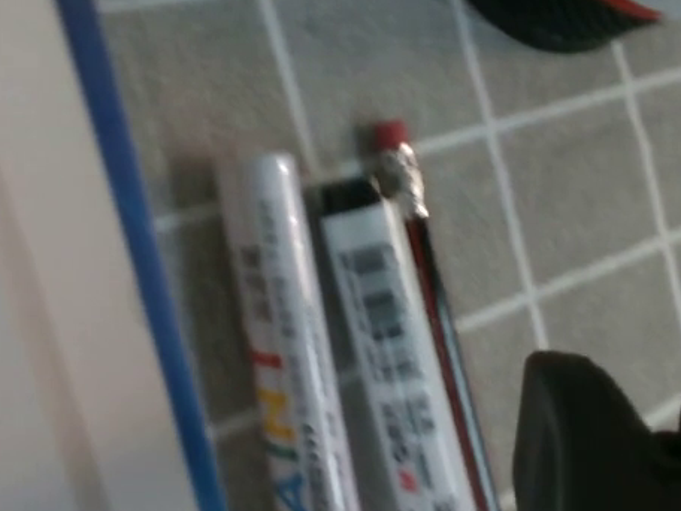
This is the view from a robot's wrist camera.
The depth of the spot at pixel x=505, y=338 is 205 mm.
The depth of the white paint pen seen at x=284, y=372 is 162 mm.
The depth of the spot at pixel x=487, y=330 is 203 mm.
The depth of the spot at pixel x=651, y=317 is 231 mm.
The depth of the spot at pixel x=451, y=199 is 200 mm.
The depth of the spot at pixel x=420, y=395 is 175 mm.
